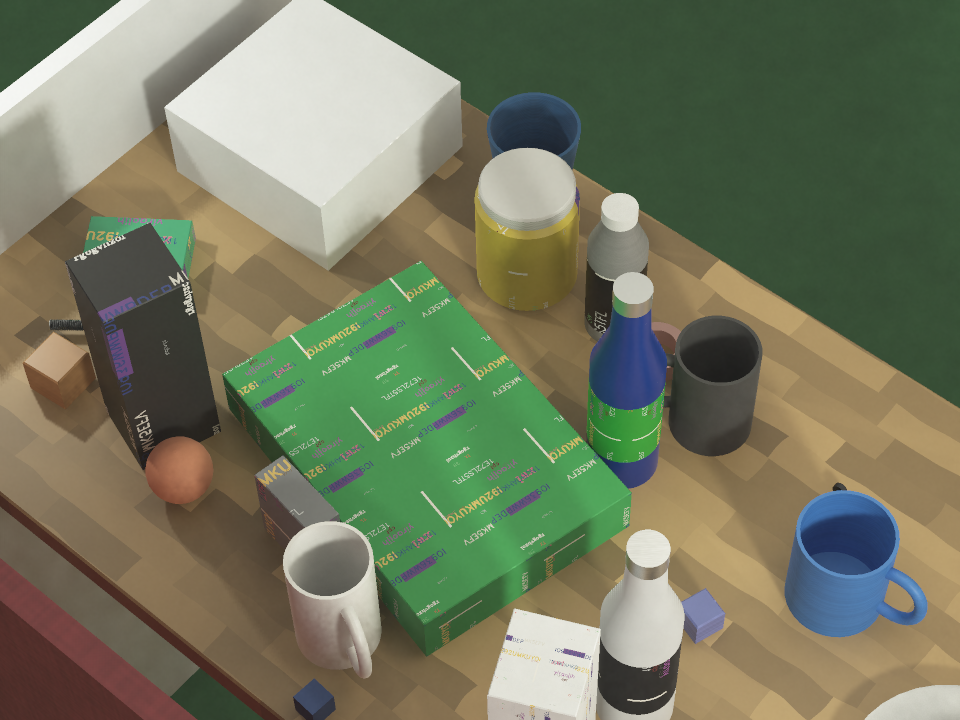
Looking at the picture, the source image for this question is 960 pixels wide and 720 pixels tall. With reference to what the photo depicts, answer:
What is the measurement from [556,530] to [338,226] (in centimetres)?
36.4

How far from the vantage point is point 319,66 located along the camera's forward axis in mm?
1922

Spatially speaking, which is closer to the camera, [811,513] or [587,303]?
[811,513]

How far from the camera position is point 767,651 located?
167.2 cm

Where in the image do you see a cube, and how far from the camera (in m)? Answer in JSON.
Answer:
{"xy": [702, 616], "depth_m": 1.661}

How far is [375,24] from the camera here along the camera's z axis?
3.356m

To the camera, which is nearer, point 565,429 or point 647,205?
point 565,429

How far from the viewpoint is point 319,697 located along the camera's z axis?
1.631 m

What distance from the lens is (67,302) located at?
1883 mm

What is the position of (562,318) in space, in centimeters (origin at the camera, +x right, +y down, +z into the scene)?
(7.2, -3.6, 186.4)

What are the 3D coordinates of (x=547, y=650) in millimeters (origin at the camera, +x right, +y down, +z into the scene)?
(46, 198, 1464)

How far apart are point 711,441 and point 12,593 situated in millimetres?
665

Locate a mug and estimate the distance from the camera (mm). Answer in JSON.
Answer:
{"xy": [340, 617], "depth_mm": 1603}

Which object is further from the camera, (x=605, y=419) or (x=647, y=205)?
(x=647, y=205)

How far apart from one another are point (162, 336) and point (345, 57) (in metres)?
0.387

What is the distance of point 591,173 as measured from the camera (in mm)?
3170

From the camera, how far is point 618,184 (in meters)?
3.157

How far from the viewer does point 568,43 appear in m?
3.325

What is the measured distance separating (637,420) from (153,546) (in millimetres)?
404
